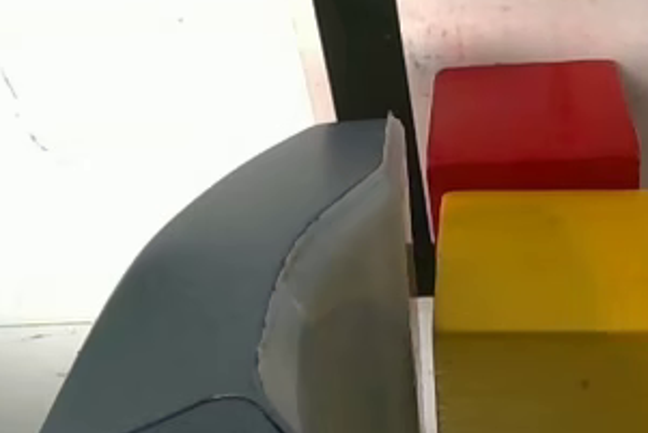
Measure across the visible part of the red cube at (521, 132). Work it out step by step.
Real span ≈ 4.2 cm
Edge pixels: (426, 156), (626, 107)
Apparent span = √((626 - 426)² + (156 - 107)²) = 206 px
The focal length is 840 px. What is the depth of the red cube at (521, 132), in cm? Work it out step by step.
Distance from the camera = focal length × real span / apparent span = 840 × 4.2 / 206 = 17.1 cm
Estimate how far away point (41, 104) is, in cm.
20.4
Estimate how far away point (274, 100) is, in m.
0.198
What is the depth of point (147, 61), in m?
0.195
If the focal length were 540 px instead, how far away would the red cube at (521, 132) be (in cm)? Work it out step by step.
Distance from the camera = focal length × real span / apparent span = 540 × 4.2 / 206 = 11.0 cm
